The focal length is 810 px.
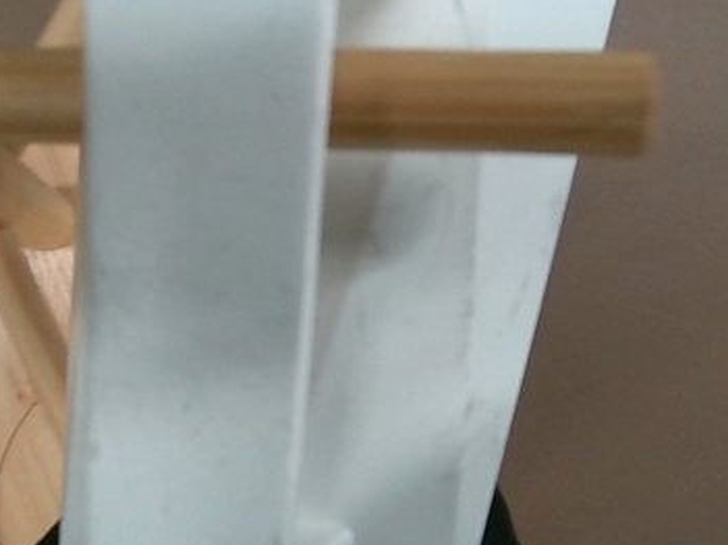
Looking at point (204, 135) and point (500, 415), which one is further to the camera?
point (500, 415)

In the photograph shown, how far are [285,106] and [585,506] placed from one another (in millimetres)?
368

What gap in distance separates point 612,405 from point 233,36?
367 mm

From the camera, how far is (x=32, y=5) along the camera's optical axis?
0.33 metres

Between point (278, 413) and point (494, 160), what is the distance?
0.130ft

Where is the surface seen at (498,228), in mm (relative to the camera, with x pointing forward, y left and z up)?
(99, -17, 5)

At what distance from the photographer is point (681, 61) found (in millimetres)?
409

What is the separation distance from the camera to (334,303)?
0.09 metres

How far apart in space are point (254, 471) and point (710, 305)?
1.244 ft

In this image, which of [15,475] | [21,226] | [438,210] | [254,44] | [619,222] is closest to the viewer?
[254,44]

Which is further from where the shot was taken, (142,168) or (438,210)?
(438,210)

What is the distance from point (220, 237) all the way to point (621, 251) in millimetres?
355

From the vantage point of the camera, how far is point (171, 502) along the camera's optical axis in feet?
0.28

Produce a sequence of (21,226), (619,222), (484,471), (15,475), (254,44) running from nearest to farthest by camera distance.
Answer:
(254,44), (484,471), (21,226), (15,475), (619,222)

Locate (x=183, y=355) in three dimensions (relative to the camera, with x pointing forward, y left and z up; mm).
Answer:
(78, 18, -8)

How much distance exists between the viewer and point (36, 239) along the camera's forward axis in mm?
256

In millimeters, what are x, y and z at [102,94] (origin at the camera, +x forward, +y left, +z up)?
(68, 23, 15)

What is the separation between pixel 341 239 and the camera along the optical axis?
9.0 centimetres

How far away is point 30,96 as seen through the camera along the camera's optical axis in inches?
3.01

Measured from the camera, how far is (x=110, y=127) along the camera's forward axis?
0.07 metres

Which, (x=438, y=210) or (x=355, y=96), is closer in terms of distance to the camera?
(x=355, y=96)

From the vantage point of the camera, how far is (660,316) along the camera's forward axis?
0.41 metres
